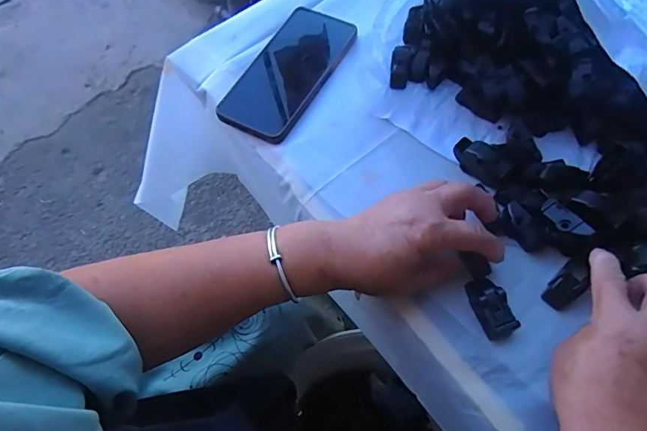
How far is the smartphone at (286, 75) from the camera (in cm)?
44.8
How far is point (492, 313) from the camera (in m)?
0.338
